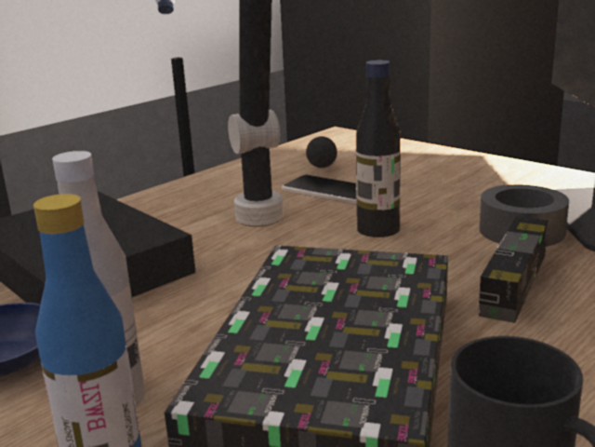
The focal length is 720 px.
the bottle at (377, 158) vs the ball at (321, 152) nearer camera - The bottle.
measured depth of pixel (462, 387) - 481 millimetres.
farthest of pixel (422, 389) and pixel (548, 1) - Pixel (548, 1).
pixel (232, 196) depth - 1161 millimetres.
